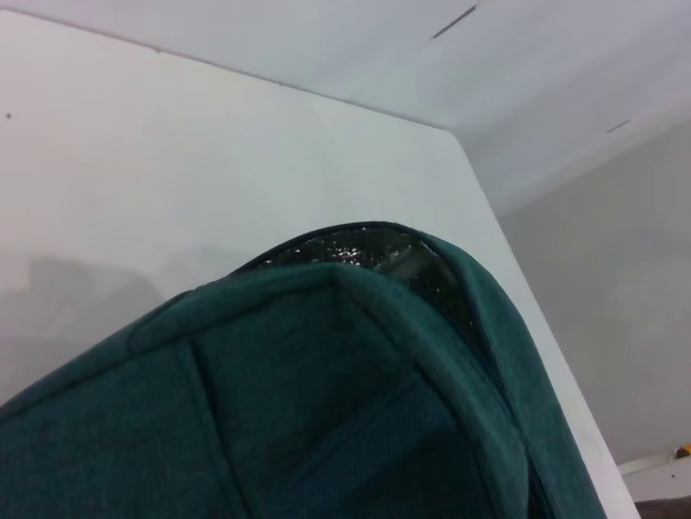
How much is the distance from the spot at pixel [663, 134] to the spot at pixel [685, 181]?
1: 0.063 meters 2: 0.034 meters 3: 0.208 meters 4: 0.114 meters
4

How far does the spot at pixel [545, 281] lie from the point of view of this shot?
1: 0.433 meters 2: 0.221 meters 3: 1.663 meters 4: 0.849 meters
3

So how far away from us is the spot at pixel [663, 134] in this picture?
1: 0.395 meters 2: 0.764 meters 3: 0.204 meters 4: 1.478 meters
4

